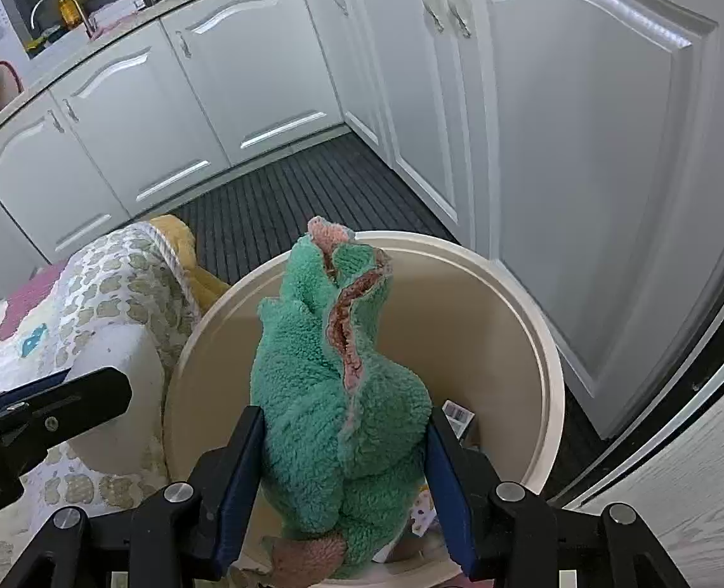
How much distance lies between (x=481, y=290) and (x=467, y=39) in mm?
386

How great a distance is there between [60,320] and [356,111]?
1.167 metres

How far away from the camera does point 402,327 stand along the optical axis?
0.369 m

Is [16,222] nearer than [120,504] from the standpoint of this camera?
No

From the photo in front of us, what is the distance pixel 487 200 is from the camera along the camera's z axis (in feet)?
2.070

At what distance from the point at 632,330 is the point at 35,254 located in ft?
6.183

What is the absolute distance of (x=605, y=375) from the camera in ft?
1.525

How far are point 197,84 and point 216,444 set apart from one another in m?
1.275

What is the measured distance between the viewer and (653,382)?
361 millimetres

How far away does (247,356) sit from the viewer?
1.053 ft

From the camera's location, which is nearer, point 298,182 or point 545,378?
point 545,378

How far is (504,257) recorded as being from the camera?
2.200 ft

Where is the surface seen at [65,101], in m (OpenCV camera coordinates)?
(-0.998, -0.693, 0.937)

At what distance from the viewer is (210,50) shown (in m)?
1.054

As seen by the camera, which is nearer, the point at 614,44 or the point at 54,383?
the point at 54,383

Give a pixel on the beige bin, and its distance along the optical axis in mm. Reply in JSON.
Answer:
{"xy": [542, 351], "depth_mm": 224}

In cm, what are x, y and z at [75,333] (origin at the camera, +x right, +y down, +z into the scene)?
(-20.2, 2.5, 22.2)

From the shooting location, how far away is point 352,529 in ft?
0.306
